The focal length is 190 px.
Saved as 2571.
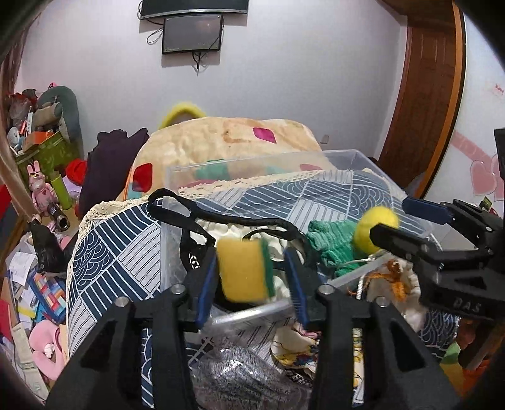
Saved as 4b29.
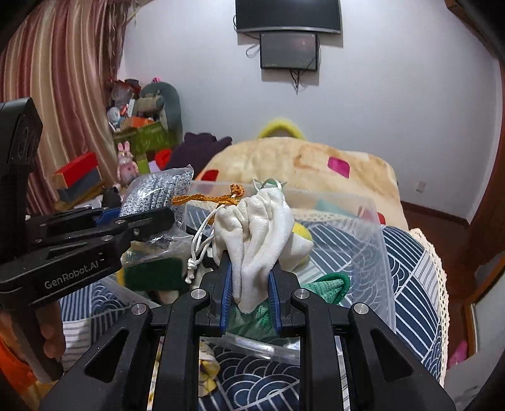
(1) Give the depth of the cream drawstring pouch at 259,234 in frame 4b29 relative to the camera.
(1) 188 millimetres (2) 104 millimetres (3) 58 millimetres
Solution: (2)
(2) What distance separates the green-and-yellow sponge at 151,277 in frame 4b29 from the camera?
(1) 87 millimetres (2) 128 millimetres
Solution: (2)
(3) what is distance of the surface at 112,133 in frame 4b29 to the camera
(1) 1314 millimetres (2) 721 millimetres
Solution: (1)
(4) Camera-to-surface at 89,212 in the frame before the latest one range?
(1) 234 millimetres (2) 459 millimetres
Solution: (1)
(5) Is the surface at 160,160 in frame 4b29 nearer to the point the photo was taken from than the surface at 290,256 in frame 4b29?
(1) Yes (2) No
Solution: (2)
